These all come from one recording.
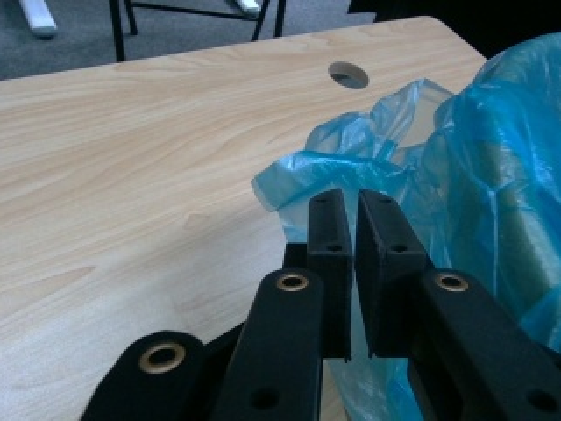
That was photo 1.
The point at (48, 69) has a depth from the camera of 120.7 centimeters.
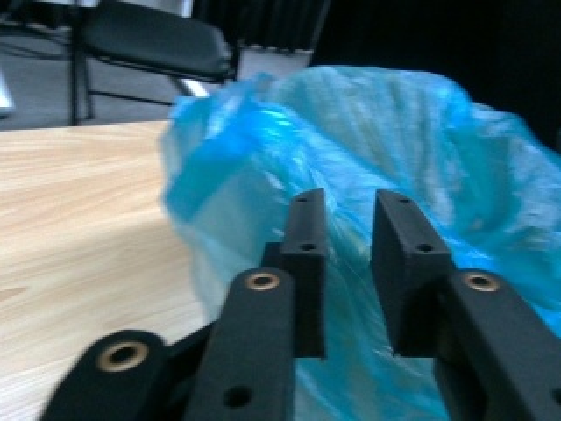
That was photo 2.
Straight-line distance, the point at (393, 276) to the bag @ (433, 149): 16.0 centimeters.
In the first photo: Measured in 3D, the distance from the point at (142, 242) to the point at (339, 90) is 26.6 centimeters.
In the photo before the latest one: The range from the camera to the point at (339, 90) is 41.8 centimeters.
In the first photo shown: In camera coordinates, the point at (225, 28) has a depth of 148.5 centimeters.
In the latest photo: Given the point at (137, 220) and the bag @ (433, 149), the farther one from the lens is the point at (137, 220).
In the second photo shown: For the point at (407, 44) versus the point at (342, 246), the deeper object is the point at (407, 44).
